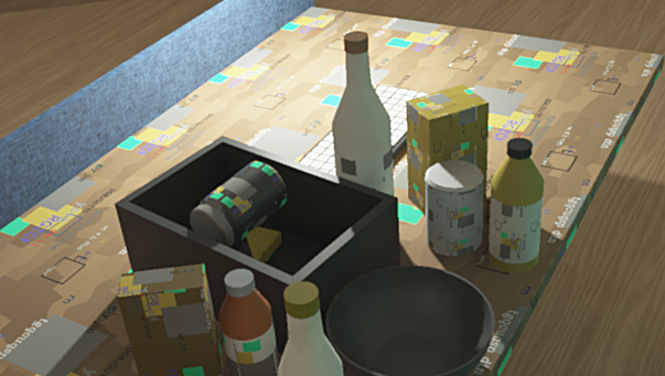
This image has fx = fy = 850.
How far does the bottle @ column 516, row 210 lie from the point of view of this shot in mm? 1040mm
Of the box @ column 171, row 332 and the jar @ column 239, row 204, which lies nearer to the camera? the box
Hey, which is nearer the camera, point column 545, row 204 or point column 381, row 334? point column 381, row 334
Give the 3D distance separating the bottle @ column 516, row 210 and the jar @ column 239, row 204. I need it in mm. 337mm
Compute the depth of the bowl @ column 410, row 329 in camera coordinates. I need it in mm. 1012mm
